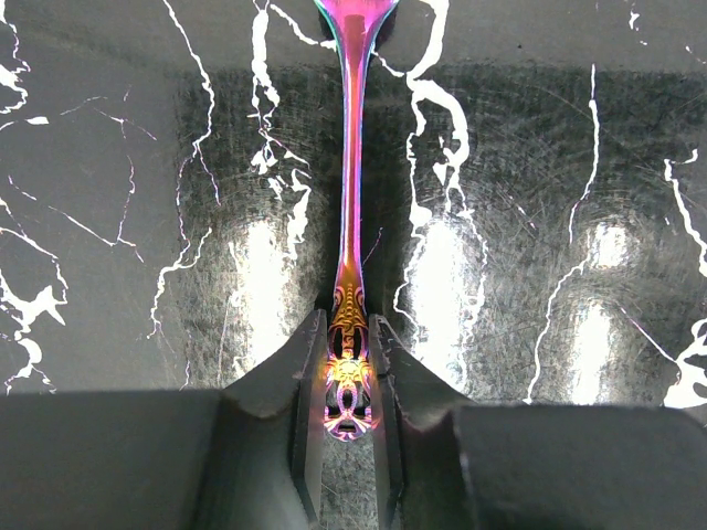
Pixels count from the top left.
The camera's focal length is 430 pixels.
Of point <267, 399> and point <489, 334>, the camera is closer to point <267, 399>.
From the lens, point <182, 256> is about 14.7 cm away.
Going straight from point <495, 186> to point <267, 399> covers 10.0 cm.
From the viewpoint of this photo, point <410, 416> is 6.4 cm away.
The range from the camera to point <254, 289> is 15.0 cm.
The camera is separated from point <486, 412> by 3.8 cm.
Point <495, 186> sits 13.8 cm from the camera.
